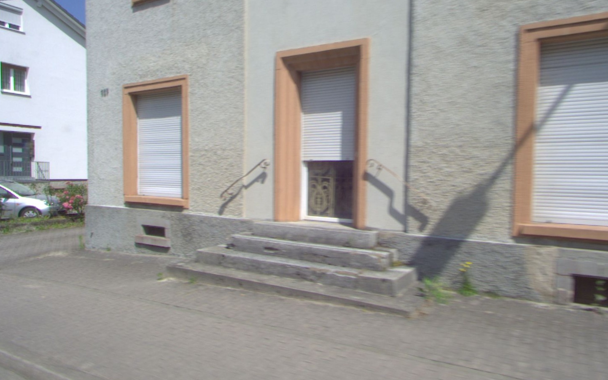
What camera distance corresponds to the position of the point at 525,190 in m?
4.48

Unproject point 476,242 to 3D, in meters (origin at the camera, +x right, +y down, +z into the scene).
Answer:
(2.01, 0.59, 4.73)

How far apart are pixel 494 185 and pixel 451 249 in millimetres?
869

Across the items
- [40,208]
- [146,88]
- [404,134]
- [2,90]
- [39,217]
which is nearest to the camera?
[404,134]

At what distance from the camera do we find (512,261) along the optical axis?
4513mm

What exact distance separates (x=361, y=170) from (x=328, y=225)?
3.39ft

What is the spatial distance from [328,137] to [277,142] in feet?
2.55

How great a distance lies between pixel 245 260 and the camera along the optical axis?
560 cm

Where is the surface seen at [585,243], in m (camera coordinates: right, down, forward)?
(2.92, 0.53, 4.15)

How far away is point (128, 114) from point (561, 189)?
7451 millimetres

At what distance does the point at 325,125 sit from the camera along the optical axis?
6229mm

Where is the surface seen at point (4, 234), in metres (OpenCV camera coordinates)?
(-7.95, 1.14, 11.39)

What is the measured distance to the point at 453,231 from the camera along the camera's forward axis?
16.0 feet

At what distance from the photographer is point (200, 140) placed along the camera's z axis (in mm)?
7219

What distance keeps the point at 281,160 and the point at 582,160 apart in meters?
3.88

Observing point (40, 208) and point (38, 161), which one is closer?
point (40, 208)

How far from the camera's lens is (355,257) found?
16.4 feet

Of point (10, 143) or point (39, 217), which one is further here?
point (10, 143)

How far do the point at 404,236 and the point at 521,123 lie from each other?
183 cm

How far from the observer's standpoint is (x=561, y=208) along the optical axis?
14.7 feet

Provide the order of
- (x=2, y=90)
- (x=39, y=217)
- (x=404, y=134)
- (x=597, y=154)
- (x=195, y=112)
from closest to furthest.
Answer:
(x=597, y=154), (x=404, y=134), (x=195, y=112), (x=39, y=217), (x=2, y=90)

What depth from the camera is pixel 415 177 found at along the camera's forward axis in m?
5.13

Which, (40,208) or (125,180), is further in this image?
(40,208)
